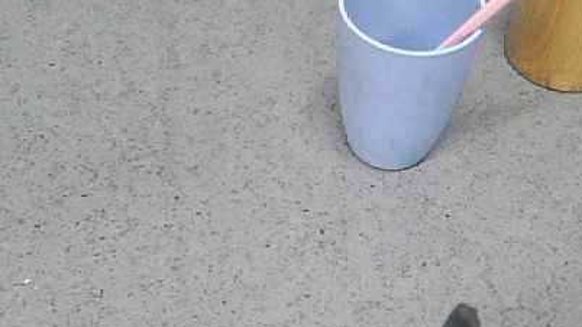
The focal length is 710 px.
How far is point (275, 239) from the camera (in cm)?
41.2
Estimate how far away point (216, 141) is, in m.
0.45
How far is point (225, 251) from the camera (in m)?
0.41
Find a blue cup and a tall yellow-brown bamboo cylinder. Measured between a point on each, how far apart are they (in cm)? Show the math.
Blue cup: pixel (403, 6), depth ≈ 41.1 cm
Tall yellow-brown bamboo cylinder: pixel (576, 20), depth ≈ 44.9 cm
Difference across the image ≈ 11.3 cm
Depth difference = 44.9 − 41.1 = 3.8 cm
Straight-line distance = √(difference across the image² + depth difference²) = √(11.3² + 3.8²) = 11.9 cm
